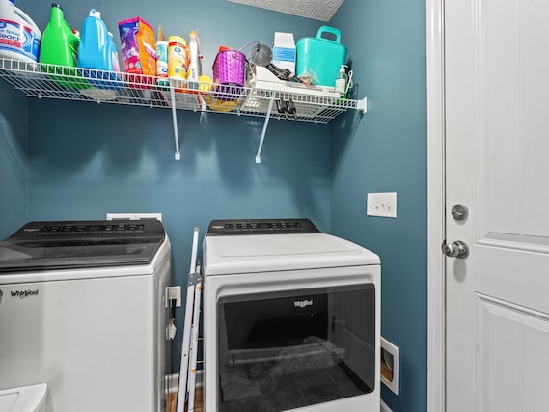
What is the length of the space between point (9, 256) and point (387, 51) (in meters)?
1.84

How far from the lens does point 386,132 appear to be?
1365 millimetres

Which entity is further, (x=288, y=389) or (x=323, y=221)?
(x=323, y=221)

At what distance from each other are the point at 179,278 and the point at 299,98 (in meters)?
1.33

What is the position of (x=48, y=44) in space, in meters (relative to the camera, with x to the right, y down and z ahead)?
(-1.01, -0.72, 1.15)

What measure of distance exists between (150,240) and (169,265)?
30 cm

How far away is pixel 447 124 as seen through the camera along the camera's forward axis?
41.6 inches

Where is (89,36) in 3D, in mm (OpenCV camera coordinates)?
(-849, -777, 1174)

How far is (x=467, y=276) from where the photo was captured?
3.27ft

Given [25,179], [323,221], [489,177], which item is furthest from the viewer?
[323,221]

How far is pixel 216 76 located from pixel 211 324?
4.03 ft

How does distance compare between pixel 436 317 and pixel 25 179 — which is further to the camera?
pixel 25 179

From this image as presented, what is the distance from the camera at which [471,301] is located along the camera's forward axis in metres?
0.98

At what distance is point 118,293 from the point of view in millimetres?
820

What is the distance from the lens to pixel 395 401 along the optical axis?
1299mm

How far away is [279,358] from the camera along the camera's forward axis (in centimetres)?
97

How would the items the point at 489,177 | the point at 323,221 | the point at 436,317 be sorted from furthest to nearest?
the point at 323,221 → the point at 436,317 → the point at 489,177

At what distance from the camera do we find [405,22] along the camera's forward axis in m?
1.24

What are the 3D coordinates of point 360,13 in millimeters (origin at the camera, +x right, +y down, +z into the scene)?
(510, -1150, 1558)

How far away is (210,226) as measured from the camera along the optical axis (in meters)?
1.59

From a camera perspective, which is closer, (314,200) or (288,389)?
(288,389)

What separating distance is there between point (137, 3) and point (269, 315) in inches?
75.4

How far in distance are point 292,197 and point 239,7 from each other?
52.3 inches
